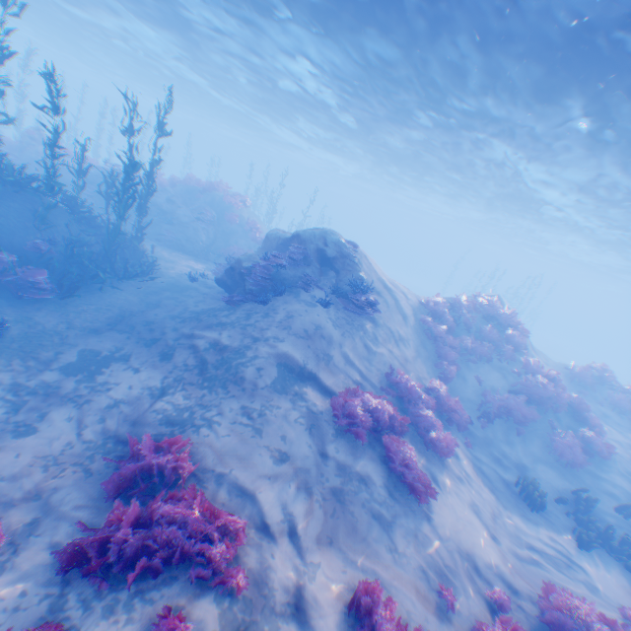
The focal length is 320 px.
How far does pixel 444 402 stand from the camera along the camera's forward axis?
1171 cm

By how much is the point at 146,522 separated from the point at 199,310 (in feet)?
24.8

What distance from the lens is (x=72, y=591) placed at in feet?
14.0

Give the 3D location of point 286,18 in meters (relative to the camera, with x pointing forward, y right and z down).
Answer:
(14.58, -1.34, -13.74)

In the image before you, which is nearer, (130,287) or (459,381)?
(130,287)

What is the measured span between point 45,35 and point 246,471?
5885 centimetres

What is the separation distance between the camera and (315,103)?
79.8 ft

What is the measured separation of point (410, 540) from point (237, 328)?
23.6 feet

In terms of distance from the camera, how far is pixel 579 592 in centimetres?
773

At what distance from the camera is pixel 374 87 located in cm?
1789

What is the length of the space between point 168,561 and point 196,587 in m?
0.55

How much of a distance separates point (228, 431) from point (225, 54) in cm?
2578

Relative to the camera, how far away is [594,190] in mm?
19906

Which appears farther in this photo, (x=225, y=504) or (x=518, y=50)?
(x=518, y=50)

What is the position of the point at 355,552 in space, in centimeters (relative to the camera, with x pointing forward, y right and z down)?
(605, 77, 455)

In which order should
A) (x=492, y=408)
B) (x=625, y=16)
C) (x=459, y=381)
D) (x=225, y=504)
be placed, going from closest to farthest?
(x=225, y=504) → (x=625, y=16) → (x=492, y=408) → (x=459, y=381)

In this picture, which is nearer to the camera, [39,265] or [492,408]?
[39,265]

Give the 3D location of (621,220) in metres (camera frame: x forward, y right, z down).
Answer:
(23.12, 22.44, -6.97)

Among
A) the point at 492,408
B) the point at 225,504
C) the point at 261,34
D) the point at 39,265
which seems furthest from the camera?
the point at 261,34

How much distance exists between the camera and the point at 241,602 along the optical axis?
4.45 meters

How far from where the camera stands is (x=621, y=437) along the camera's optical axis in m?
14.9

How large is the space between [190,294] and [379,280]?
323 inches

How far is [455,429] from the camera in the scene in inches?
468
